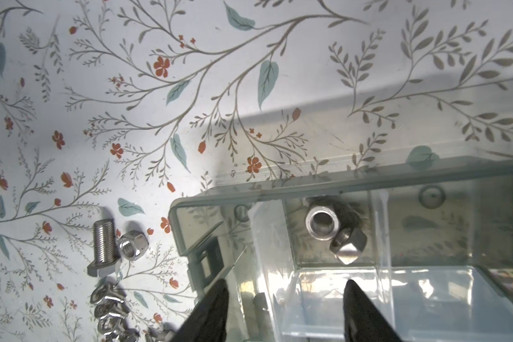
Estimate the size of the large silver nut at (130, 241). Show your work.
Actual size ≈ 2.6 cm
Endpoints: (126, 233), (139, 257)
Size in the image = √((139 − 126)² + (257 − 233)²) = 27 px
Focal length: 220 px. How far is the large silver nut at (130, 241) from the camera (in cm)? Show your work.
Distance = focal length × actual size ÷ size in the image = 220 × 2.6 ÷ 27 = 21.2 cm
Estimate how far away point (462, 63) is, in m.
0.13
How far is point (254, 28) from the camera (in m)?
0.15
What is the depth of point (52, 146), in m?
0.22
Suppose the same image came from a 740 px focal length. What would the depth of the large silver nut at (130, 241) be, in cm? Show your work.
Distance = focal length × actual size ÷ size in the image = 740 × 2.6 ÷ 27 = 71.3 cm
